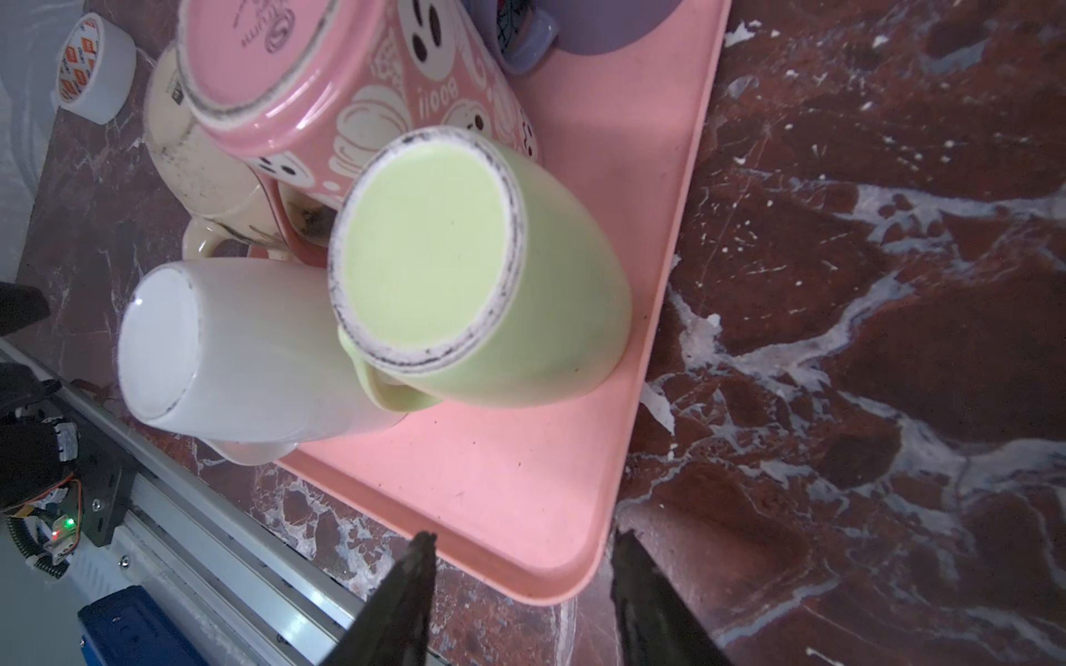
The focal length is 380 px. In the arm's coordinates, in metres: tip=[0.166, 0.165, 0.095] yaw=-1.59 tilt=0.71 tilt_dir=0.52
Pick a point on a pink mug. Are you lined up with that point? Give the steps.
Pink mug: at (308, 79)
Going straight down, the gripper lands at: (588, 476)
Gap right in the picture ≈ -0.044 m
Gap up in the picture ≈ 0.112 m
Picture right, in the arm's axes = (cos(yaw), sin(yaw)) = (cos(-1.59), sin(-1.59)) = (-0.019, -1.000)
Picture up, in the arm's axes = (-sin(yaw), cos(yaw)) = (1.000, -0.019)
Move = gap right × picture right + gap up × picture up = -0.044 × (-0.019, -1.000) + 0.112 × (1.000, -0.019) = (0.113, 0.042) m
Target = tip + move = (0.166, 0.165) + (0.113, 0.042) = (0.279, 0.207) m
Length of the move = √(0.113² + 0.042²) = 0.121 m
Lined up (within 0.02 m)? 0.121 ≥ 0.02, so no
